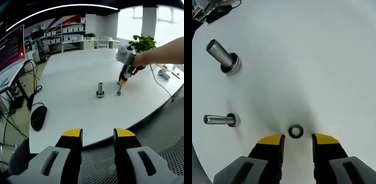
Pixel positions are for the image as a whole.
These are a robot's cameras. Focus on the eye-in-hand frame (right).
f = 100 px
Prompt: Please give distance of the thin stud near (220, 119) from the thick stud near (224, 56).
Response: Somewhere around 0.085 m.

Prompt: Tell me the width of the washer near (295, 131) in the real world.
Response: 0.021 m or so.

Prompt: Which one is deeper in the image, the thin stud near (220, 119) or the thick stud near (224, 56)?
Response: That would be the thick stud.

